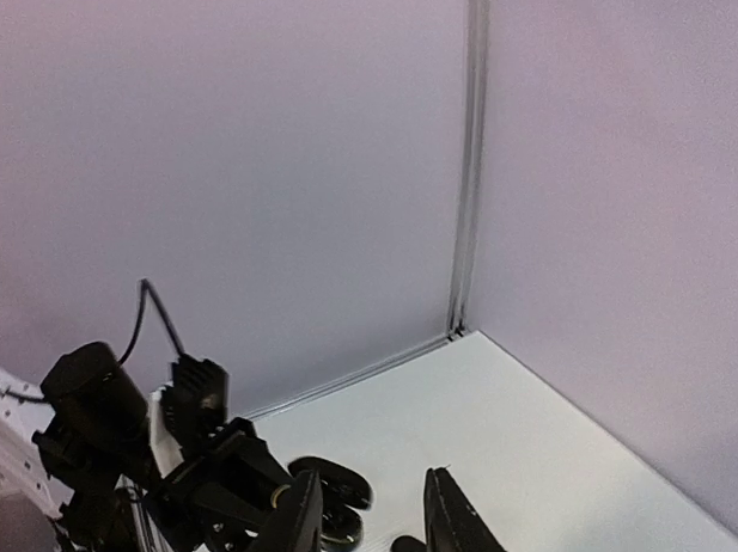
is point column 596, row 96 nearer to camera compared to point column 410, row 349 yes
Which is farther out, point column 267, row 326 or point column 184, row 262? Point column 267, row 326 is the farther one.
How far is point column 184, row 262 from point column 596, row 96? ~64.2 cm
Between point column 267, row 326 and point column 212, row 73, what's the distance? Close to 41.3 cm.
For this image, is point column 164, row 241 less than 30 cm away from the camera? no
